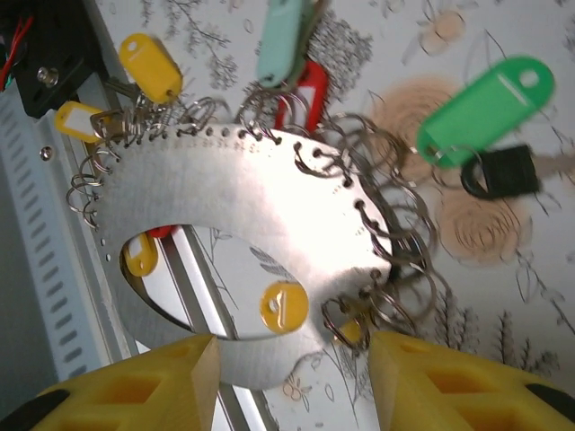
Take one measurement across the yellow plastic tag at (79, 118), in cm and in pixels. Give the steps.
Real size ≈ 2.1 cm
Endpoints: (73, 137), (84, 105)
Size in the image = √((84 - 73)² + (137 - 105)²) = 34 px
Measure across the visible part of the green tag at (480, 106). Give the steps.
Real size ≈ 2.2 cm
Endpoints: (466, 87), (502, 136)
Size in the image = √((502 - 466)² + (136 - 87)²) = 61 px
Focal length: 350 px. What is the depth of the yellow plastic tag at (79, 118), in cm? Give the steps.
Depth = focal length · real size / size in the image = 350 · 2.1 / 34 = 21.6 cm
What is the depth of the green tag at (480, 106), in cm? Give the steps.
Depth = focal length · real size / size in the image = 350 · 2.2 / 61 = 12.6 cm
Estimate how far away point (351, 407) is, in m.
0.138
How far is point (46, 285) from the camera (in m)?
0.228
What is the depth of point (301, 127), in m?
0.153
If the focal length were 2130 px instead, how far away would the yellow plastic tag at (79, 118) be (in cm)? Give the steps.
Depth = focal length · real size / size in the image = 2130 · 2.1 / 34 = 131.6 cm
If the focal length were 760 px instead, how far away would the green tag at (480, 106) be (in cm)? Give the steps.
Depth = focal length · real size / size in the image = 760 · 2.2 / 61 = 27.4 cm
